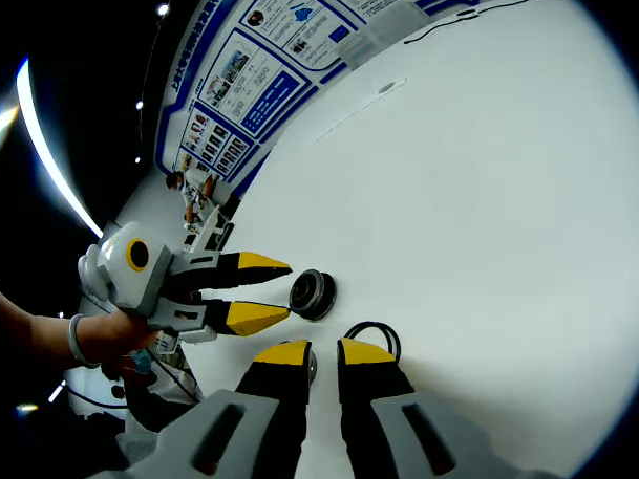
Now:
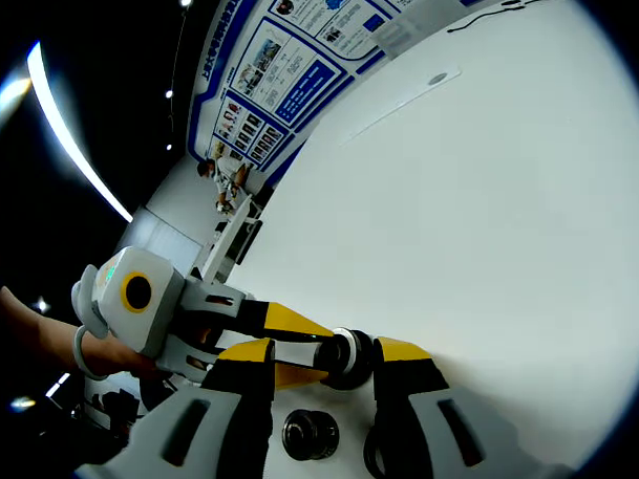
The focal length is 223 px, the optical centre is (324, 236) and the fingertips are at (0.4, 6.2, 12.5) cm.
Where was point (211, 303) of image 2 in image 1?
[195, 263]
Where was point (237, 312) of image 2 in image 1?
[217, 263]
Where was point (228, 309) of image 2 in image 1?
[209, 264]
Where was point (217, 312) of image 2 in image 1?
[200, 268]
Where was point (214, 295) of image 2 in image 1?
[197, 258]
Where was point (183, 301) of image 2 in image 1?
[171, 267]
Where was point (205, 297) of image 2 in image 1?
[189, 261]
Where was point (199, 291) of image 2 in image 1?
[185, 258]
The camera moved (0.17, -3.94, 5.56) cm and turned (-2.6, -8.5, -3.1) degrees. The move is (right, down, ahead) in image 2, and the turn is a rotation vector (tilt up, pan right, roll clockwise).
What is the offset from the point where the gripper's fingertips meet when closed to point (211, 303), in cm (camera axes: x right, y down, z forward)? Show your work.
In image 1: (195, 263)
Lens distortion: too large to triangulate
Estimated depth ≈ 14.6 cm
Right of the camera ≈ -8.4 cm
Down from the camera ≈ 5.0 cm
From the fingertips = (right, down, depth) − fingertips = (-8.4, 5.0, 14.6) − (0.4, 6.2, 12.5) = (-8.8, -1.2, 2.1) cm
Would the fingertips close on that exact spot? no
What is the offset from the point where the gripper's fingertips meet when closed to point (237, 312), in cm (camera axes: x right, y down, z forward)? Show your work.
In image 1: (217, 263)
Lens distortion: too large to triangulate
Estimated depth ≈ 14.1 cm
Right of the camera ≈ -6.0 cm
Down from the camera ≈ 5.4 cm
From the fingertips = (right, down, depth) − fingertips = (-6.0, 5.4, 14.1) − (0.4, 6.2, 12.5) = (-6.4, -0.8, 1.6) cm
Would the fingertips close on that exact spot? no
